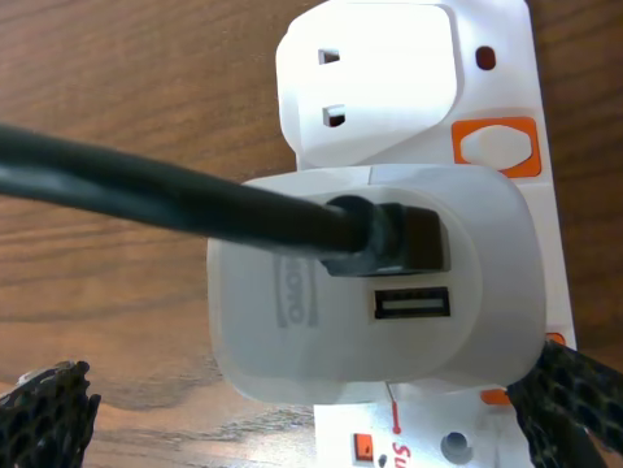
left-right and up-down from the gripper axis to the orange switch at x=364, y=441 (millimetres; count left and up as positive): [-22, -25]
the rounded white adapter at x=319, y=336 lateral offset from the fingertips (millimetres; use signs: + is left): -8
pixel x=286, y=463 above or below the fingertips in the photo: below
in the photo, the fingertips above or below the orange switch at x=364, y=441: above
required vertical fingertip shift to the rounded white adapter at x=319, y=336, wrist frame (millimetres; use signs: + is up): 19
